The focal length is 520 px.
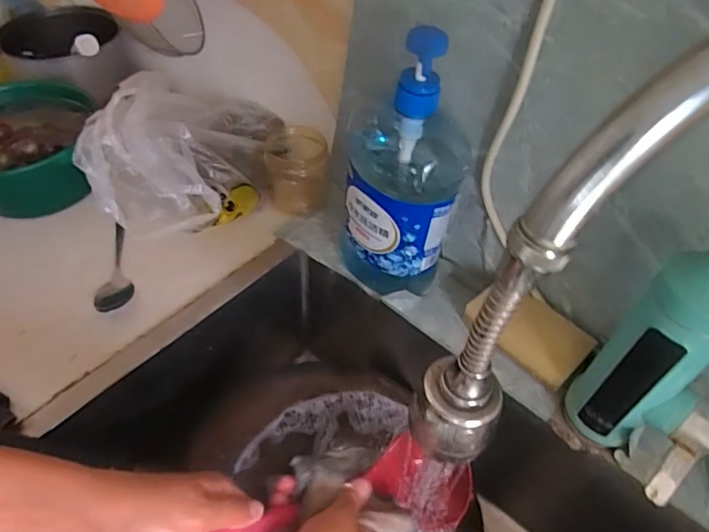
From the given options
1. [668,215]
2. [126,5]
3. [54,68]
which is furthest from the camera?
[54,68]

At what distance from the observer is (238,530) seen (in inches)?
13.29

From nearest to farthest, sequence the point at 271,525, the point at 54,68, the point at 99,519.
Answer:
the point at 99,519 < the point at 271,525 < the point at 54,68

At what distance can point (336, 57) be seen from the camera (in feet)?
1.791

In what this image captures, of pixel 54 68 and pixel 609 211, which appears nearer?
pixel 609 211

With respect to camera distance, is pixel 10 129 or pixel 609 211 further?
pixel 10 129

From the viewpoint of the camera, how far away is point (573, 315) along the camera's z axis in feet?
1.658

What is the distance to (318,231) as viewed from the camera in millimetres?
623

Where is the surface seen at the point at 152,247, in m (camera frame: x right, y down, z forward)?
(-0.223, -0.021, 0.577)

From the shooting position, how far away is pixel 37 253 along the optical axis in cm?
63.3

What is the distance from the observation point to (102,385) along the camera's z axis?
1.586 ft

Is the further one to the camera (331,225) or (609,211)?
(331,225)

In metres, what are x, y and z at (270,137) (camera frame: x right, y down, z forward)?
(-0.100, -0.154, 0.628)

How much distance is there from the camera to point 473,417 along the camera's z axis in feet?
0.903

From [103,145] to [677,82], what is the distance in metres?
0.518

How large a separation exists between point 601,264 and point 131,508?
15.90 inches

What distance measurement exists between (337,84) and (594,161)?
432 mm

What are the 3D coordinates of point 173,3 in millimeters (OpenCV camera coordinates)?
(-223, -324, 647)

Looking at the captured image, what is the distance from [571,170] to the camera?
0.184 m

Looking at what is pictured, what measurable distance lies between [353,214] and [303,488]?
0.256m

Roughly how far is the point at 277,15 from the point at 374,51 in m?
0.126

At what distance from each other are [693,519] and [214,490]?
38.5 centimetres

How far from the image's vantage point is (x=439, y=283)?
58.8 centimetres
